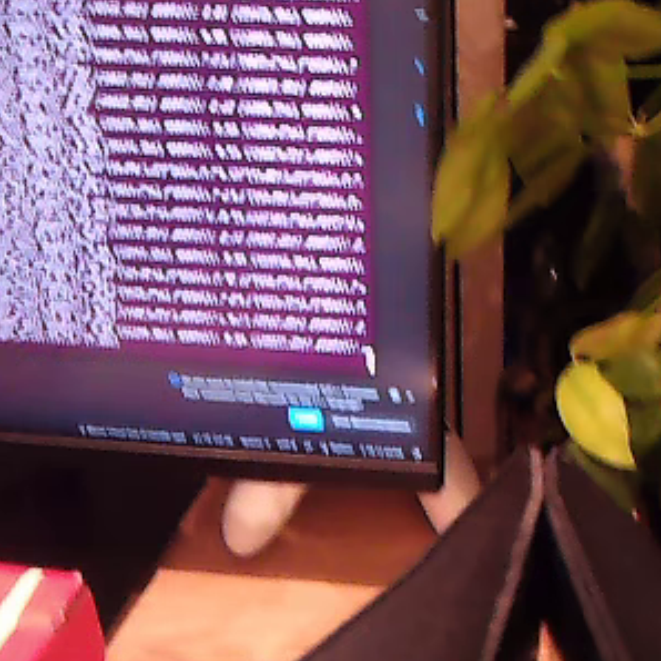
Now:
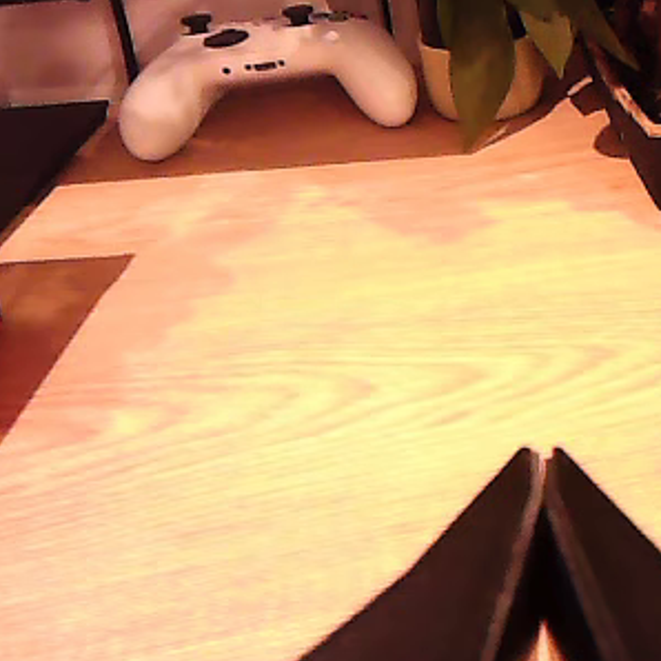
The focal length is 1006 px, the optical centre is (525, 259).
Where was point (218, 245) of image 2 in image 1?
out of view
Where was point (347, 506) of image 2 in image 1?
out of view
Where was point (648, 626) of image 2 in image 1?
on the gripper
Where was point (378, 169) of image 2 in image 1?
hidden
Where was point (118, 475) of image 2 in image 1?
out of view
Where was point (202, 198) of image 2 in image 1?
[286, 618]
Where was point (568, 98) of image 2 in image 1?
hidden
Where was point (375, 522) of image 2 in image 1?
out of view
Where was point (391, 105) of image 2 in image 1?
hidden
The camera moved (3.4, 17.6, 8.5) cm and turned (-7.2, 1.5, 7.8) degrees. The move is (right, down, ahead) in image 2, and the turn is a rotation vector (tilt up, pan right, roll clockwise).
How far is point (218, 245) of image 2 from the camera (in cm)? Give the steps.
In image 1: out of view, so can't triangulate
Depth by eye ≈ 45.7 cm
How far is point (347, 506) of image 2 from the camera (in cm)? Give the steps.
In image 1: out of view, so can't triangulate
Depth by eye ≈ 31.1 cm
